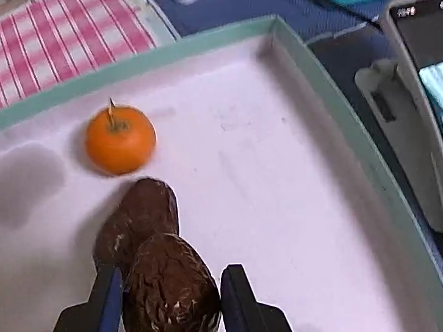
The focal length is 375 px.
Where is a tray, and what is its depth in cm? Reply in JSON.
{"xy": [261, 167], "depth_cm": 18.7}
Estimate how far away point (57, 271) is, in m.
0.178
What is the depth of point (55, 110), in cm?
20.1
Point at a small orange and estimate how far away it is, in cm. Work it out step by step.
Location: (121, 139)
Opposite edges: (95, 166), (144, 114)
Apparent span = √((144 − 95)² + (166 − 114)²) = 71 px
True span ≈ 3.5 cm
Depth = focal length × true span ÷ apparent span = 375 × 3.5 ÷ 71 = 18.5 cm
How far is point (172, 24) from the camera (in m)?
0.233
